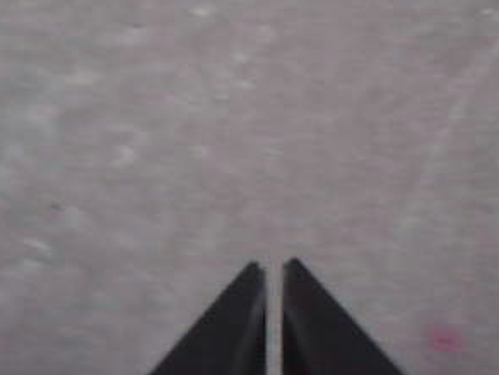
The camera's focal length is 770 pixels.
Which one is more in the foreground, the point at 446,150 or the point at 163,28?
the point at 446,150

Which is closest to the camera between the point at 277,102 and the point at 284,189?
the point at 284,189

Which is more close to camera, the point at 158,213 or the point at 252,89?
the point at 158,213

